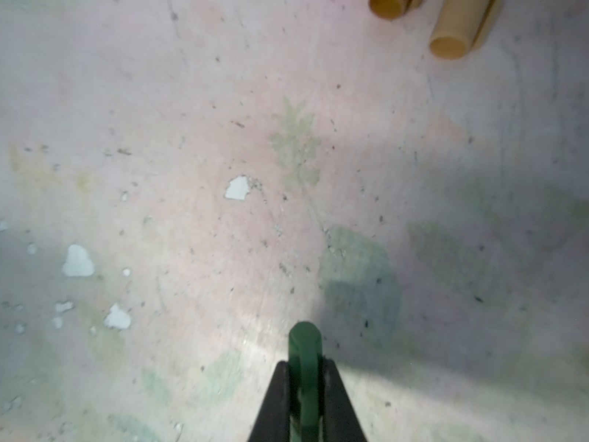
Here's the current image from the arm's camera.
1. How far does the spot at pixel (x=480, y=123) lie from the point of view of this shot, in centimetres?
8.9 centimetres or so.
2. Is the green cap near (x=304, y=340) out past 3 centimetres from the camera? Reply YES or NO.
YES
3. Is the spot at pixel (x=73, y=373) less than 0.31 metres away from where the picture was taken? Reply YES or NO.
YES
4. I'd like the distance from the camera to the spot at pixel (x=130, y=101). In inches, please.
It's about 4.8 inches away.
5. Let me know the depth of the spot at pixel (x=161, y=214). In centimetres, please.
Roughly 12.2 centimetres.
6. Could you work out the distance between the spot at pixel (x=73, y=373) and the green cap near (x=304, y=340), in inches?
My estimate is 5.9 inches.
